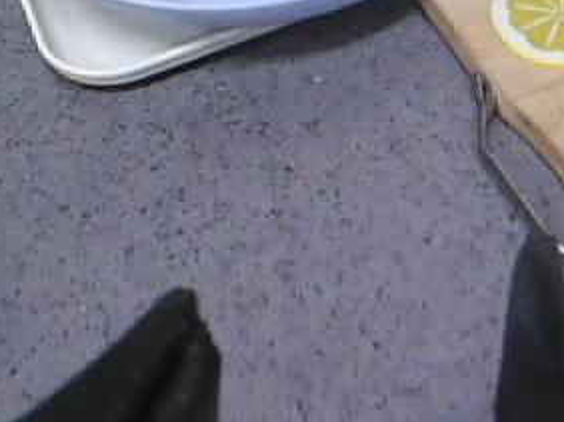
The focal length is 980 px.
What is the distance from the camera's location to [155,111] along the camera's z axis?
415 mm

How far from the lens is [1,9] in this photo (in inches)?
18.18

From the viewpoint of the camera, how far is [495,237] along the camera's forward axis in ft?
1.18

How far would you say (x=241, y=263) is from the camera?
0.37m

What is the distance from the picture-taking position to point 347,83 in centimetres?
41.0

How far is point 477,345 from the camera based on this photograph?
0.34 metres

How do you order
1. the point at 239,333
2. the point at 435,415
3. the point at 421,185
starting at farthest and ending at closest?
the point at 421,185, the point at 239,333, the point at 435,415

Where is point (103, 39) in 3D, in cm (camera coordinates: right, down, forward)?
(-7.8, -7.6, 43.8)

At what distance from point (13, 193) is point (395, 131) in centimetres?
15.3

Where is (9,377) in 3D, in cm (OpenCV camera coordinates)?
(-9.3, 5.6, 35.4)

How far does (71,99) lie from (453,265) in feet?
0.59

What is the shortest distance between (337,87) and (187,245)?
9.4cm

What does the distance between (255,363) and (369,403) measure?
42 millimetres

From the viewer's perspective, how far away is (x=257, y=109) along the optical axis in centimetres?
40.9

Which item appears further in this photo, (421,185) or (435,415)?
(421,185)

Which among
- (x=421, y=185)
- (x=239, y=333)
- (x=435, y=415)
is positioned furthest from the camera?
(x=421, y=185)

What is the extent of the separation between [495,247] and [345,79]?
0.337 ft

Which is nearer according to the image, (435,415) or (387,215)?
(435,415)

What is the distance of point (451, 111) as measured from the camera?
1.295ft

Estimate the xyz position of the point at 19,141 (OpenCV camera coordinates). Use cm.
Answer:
(-10.7, -2.9, 41.5)

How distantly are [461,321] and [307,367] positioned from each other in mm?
56

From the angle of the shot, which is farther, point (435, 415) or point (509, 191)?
point (509, 191)

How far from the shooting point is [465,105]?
396mm
